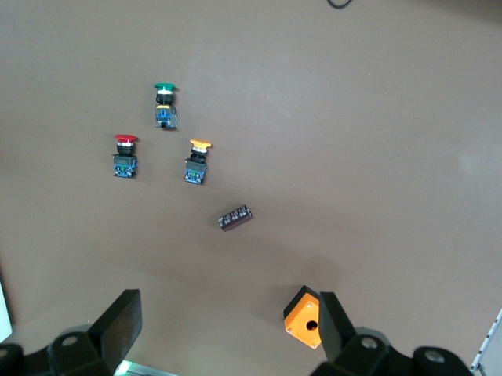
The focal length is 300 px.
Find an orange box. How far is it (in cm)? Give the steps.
Location: (306, 318)
Edge pixels: (300, 288), (302, 342)
Size in the image = sqrt((302 - 300)^2 + (342 - 288)^2) = 54 px
True size ≈ 10.0 cm
Distance = focal length * true size / size in the image = 300 * 10.0 / 54 = 55.6 cm
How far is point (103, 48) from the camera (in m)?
0.55
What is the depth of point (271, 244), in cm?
61.2
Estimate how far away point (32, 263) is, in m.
0.63
